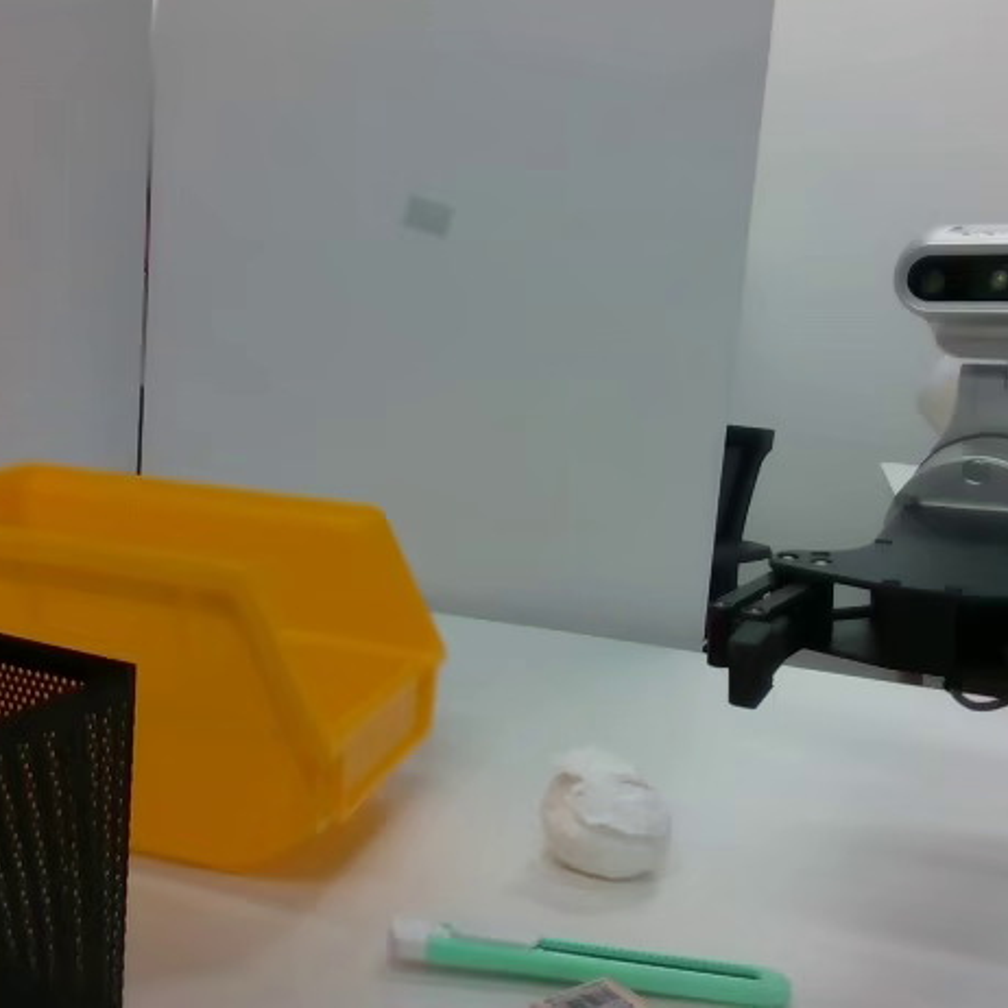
**How far should the jaws open to grab the paper ball (inches)?**
Around 2.0 inches, I'd say.

**Where along the depth axis is the paper ball, counting from the camera (inches)?**
20.3 inches from the camera.

